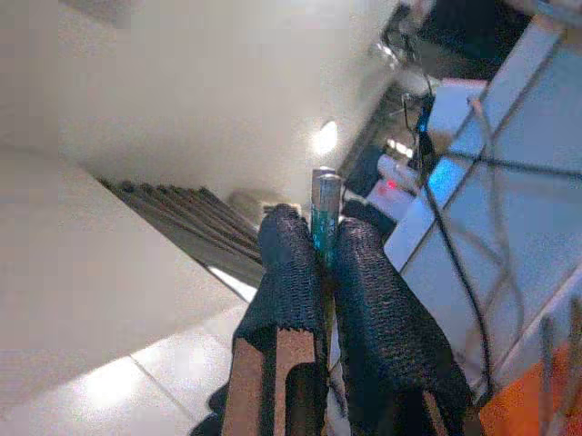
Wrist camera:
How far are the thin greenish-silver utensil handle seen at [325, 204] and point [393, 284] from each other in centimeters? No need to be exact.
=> 3 cm
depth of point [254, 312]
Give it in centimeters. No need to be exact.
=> 7 cm
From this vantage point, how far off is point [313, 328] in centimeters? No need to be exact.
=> 6 cm
